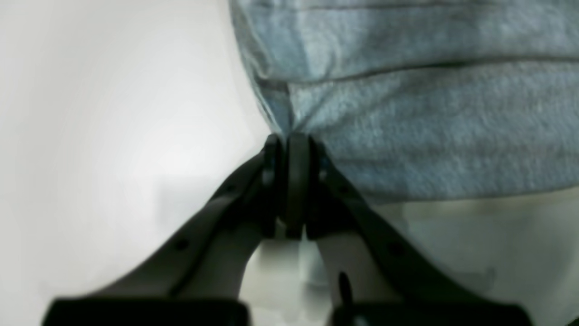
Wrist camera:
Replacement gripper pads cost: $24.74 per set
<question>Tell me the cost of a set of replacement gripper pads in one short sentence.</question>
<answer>A set of replacement gripper pads costs $24.74.</answer>
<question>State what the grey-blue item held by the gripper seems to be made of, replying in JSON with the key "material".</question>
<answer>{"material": "fabric"}</answer>
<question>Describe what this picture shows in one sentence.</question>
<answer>A dark gripper pinches the edge of a folded grey-blue cloth above a pale, smooth surface.</answer>
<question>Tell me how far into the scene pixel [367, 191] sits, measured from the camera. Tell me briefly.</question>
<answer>Roughly 0.130 metres.</answer>
